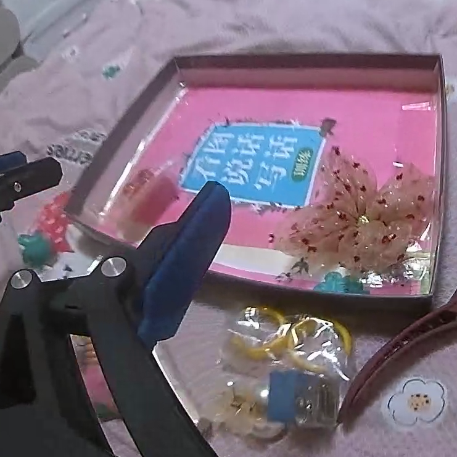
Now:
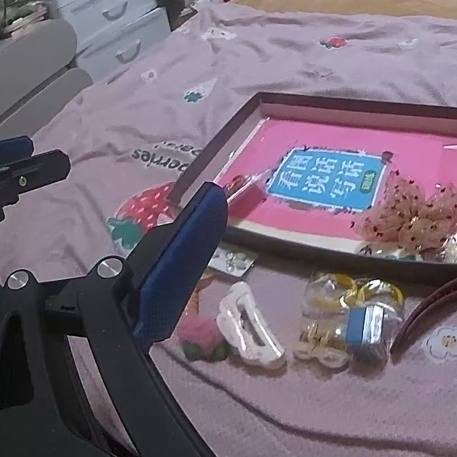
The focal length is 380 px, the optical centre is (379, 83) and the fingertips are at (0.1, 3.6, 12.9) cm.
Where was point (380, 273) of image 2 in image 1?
[318, 306]
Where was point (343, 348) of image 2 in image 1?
[273, 419]
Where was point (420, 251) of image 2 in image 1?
[369, 277]
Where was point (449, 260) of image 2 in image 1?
[413, 284]
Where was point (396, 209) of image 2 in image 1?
[335, 209]
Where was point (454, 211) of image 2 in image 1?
[417, 207]
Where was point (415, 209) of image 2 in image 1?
[362, 206]
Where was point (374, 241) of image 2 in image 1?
[308, 255]
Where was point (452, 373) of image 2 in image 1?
[426, 445]
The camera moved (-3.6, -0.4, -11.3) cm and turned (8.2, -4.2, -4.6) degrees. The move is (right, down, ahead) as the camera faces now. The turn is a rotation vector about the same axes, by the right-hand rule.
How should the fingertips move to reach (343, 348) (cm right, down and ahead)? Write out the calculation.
Match in image 1: (273, 419)
Lens distortion: too large to triangulate
Depth by eye ≈ 23.1 cm
Right of the camera ≈ -2.7 cm
Down from the camera ≈ 19.7 cm
From the fingertips = (right, down, depth) − fingertips = (-2.7, 19.7, 23.1) − (0.1, 3.6, 12.9) = (-2.8, 16.1, 10.2) cm
Would the fingertips close on that exact spot? no
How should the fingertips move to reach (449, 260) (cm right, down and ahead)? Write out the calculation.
Match in image 1: (413, 284)
Lens distortion: large, but it mostly cancels out here
Corrected for the turn = (413, 284) rotated by (-8.2, 4.2, 4.6) degrees = (426, 366)
Disparity in y = 366 − 260 = 106 px
Pixels from centre = 366 − 83 = 283 px
Depth = (focal length × move down − pixels from centre × move ahead) / disparity = (380 × (-0.4) − 283 × (-11.3)) / 106 = (-152 − (-3197.9)) / 106 = 3045.9 / 106 = 28.7 cm
Right of the camera ≈ 5.9 cm
Down from the camera ≈ 14.7 cm
From the fingertips = (right, down, depth) − fingertips = (5.9, 14.7, 28.7) − (0.1, 3.6, 12.9) = (5.8, 11.1, 15.8) cm
Would the fingertips close on that exact spot? no
